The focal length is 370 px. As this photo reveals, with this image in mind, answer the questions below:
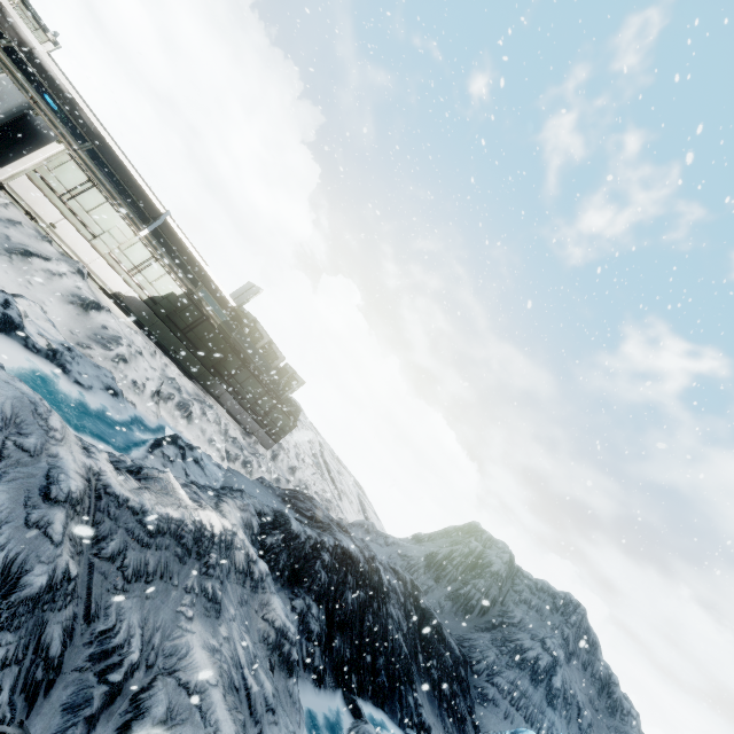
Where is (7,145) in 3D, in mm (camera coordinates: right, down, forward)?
(-13586, -8385, 13867)

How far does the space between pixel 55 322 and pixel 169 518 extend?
971 centimetres

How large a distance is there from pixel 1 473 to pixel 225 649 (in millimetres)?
4525

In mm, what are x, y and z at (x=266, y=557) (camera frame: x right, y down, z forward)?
(-3140, 5975, 11484)

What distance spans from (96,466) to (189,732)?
12.0ft

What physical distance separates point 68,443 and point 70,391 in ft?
19.8

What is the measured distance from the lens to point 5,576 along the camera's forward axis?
141 inches

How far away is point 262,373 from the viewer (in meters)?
22.1

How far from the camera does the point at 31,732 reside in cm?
347

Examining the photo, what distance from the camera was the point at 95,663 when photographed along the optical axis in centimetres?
419

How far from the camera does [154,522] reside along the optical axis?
572 cm

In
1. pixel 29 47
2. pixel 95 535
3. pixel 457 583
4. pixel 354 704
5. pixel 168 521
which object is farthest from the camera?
pixel 457 583

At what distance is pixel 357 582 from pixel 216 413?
33.9 ft

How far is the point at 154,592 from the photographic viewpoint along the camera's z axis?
5348 mm

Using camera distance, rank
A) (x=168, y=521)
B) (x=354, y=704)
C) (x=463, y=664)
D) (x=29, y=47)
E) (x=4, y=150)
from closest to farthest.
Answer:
(x=168, y=521) → (x=354, y=704) → (x=4, y=150) → (x=29, y=47) → (x=463, y=664)

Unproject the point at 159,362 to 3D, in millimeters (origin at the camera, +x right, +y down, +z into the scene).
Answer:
(-10021, -194, 17766)

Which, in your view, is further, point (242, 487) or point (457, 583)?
point (457, 583)

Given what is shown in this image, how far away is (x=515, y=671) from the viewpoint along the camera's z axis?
22000mm

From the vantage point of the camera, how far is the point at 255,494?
55.5 ft

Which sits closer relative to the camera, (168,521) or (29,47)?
(168,521)

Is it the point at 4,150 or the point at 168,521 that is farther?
the point at 4,150

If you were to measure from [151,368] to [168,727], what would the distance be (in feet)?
43.0

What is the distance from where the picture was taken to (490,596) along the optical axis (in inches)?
1123
